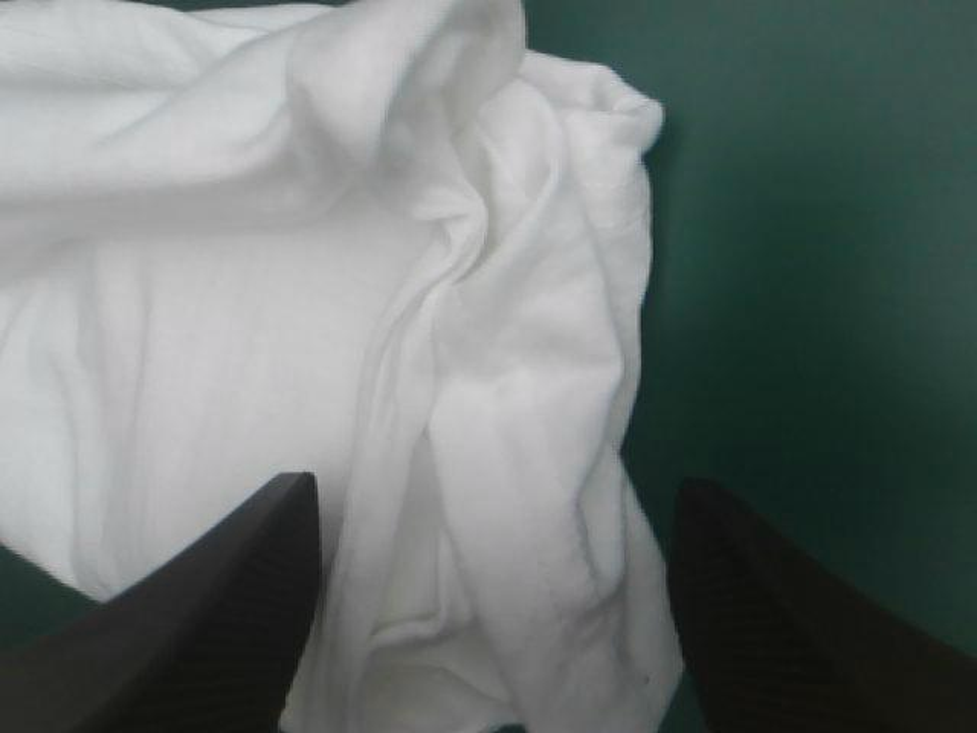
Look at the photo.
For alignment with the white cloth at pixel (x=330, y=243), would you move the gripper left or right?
Left.

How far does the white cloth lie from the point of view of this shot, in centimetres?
About 13.9 cm.

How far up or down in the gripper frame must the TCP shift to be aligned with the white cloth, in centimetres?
3.9 cm up.

